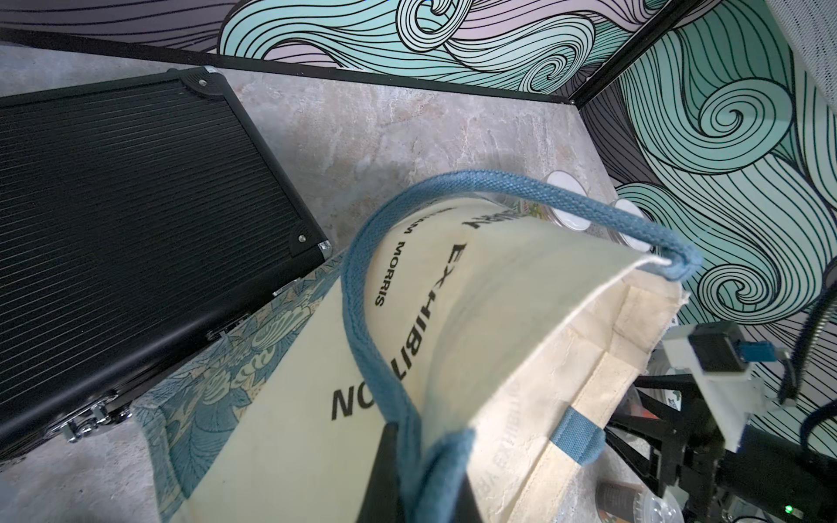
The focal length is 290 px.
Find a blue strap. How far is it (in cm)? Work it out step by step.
Pixel: (576, 436)
Edges: (567, 453), (591, 421)
Span in pixels = √((591 - 567)² + (453 - 421)²) = 40 px
Physical span ≈ 3.2 cm
Distance = focal length · physical span / span in pixels = 290 · 3.2 / 40 = 23.2 cm
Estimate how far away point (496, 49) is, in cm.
52.4
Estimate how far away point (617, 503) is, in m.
0.36
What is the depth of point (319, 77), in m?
0.42
